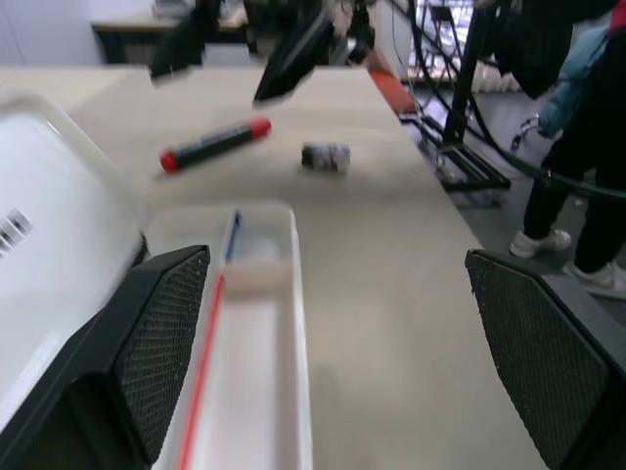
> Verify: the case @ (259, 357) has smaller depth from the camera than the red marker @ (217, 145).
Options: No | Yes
Yes
